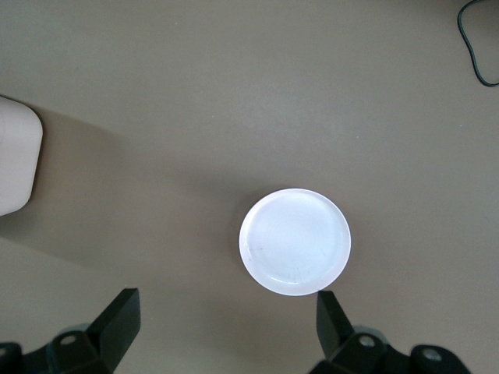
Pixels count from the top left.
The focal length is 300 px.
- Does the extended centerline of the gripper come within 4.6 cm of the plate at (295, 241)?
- no
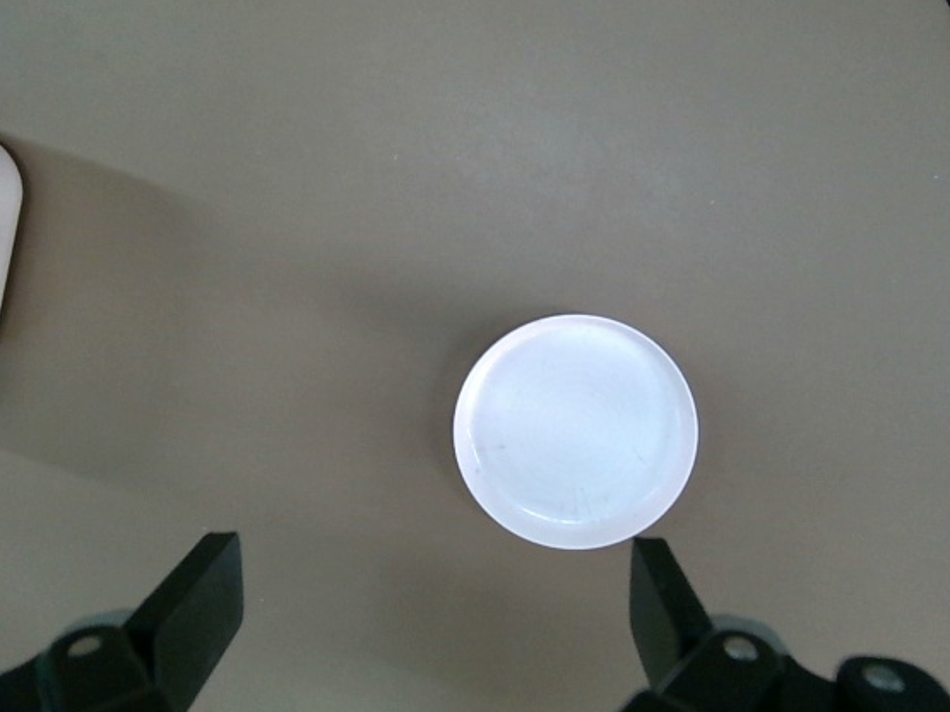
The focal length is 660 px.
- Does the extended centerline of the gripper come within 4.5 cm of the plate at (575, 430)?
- no
